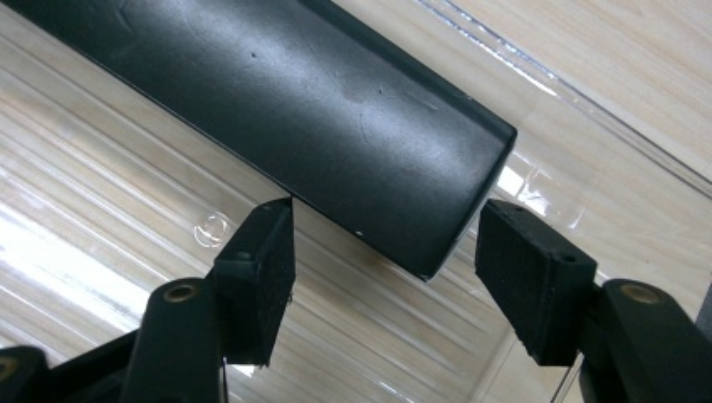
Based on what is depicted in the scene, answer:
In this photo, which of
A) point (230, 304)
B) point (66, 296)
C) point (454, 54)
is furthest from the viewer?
point (454, 54)

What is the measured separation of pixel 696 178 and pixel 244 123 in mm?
202

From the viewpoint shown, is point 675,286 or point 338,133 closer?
point 338,133

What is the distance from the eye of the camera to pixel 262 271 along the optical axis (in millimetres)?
72

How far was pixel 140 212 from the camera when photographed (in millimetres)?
142

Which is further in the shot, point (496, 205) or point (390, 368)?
point (390, 368)

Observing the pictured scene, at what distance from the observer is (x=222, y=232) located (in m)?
0.144

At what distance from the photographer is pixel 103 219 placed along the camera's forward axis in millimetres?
140

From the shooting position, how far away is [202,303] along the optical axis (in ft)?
0.209

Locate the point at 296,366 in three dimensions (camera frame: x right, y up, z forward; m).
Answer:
(-0.023, -0.065, 0.143)

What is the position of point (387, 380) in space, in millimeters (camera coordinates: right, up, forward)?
(13, -72, 146)

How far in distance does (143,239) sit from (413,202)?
105 mm

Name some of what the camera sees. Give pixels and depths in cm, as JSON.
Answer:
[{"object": "box", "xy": [287, 101], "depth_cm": 11.5}, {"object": "tray", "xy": [103, 209], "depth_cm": 14.0}]

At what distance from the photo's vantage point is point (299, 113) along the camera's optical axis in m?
0.115

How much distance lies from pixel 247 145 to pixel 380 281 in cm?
7.5

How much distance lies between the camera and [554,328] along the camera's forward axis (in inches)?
2.87

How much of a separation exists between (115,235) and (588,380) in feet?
0.510

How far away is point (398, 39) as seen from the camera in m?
0.161
